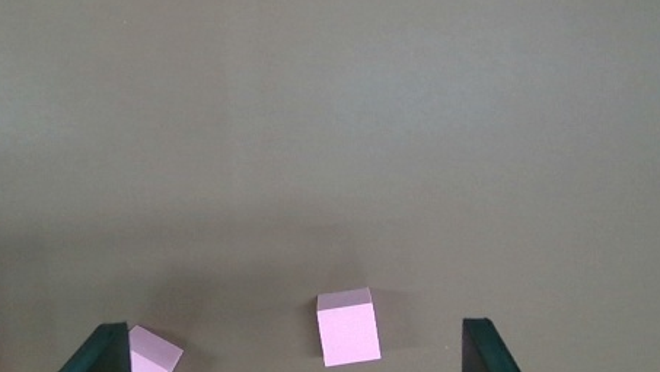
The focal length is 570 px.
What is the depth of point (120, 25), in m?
0.67
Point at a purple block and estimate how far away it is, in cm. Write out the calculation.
Position in the image: (346, 312)
Endpoints: (342, 292), (353, 361)
Size in pixels = sqrt((353 - 342)^2 + (361 - 292)^2) = 70 px
True size ≈ 7.3 cm
Depth = focal length * true size / size in pixels = 570 * 7.3 / 70 = 59.4 cm
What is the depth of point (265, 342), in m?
0.66
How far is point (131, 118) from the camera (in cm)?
66.6
